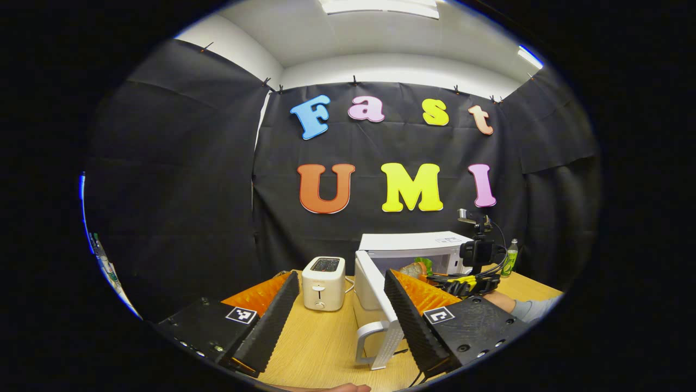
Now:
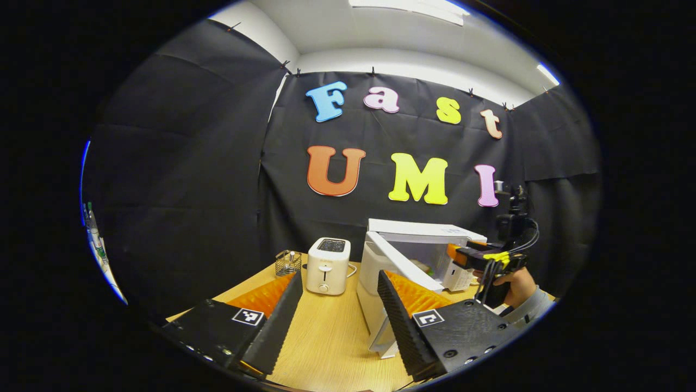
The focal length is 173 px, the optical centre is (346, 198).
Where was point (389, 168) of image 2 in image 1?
[380, 180]
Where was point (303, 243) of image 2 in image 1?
[302, 261]
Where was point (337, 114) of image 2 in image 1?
[323, 130]
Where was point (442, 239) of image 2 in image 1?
[435, 251]
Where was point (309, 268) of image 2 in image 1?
[304, 287]
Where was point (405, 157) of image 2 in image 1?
[395, 166]
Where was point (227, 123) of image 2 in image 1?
[215, 149]
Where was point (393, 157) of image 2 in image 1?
[383, 167]
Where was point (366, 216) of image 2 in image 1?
[361, 231]
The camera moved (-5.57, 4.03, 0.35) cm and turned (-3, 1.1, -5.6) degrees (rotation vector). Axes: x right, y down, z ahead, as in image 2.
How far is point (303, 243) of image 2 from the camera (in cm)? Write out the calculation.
Match in image 1: (302, 261)
Lens distortion: too large to triangulate
Estimated depth ~ 90.1 cm
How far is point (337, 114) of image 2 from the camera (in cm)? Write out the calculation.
Match in image 1: (323, 130)
Lens distortion: too large to triangulate
Estimated depth ~ 92.2 cm
